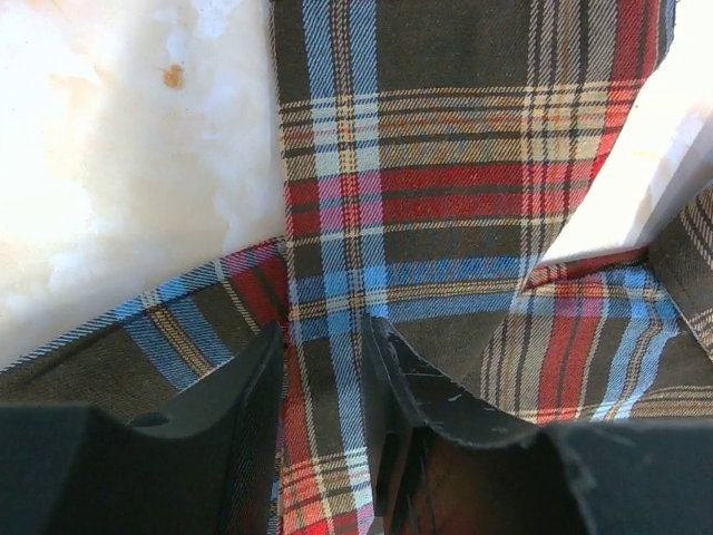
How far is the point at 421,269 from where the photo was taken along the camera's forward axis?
6.14 inches

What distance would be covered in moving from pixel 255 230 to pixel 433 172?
0.06 metres

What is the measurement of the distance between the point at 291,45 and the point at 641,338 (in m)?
0.16

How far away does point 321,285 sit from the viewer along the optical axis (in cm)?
15.0

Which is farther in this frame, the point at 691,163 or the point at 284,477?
the point at 691,163

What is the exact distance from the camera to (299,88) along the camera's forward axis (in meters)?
0.14

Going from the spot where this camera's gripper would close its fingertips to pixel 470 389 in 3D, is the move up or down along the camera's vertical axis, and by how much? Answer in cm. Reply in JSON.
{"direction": "down", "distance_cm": 2.6}

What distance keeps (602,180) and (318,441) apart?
13.6 cm

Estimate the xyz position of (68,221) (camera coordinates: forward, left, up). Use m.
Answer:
(0.135, 0.084, 0.014)

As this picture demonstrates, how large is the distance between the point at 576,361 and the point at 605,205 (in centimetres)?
5.9

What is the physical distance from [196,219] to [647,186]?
0.531 ft

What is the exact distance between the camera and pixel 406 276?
156 mm

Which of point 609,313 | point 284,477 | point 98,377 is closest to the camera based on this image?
point 98,377

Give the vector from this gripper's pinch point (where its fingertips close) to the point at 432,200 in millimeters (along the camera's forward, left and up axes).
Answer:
(2, -32, 40)

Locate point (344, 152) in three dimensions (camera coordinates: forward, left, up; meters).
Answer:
(0.144, 0.004, 0.034)

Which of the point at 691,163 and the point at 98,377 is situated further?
the point at 691,163

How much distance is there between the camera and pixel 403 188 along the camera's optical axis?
148mm

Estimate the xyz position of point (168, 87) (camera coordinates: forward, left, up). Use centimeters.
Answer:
(13.3, 5.3, 5.1)

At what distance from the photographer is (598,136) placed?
150 millimetres

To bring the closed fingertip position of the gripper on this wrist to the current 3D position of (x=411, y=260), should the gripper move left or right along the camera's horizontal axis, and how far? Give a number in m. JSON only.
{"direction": "right", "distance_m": 0.026}

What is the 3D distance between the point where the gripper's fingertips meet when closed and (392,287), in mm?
25

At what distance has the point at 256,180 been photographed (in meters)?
0.15

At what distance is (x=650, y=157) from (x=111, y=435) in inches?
7.83

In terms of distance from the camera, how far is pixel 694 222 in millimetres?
174

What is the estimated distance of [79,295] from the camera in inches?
5.57

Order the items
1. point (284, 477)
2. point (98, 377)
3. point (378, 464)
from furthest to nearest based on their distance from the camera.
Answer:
point (284, 477) > point (98, 377) > point (378, 464)

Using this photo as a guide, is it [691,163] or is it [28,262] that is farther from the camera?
[691,163]
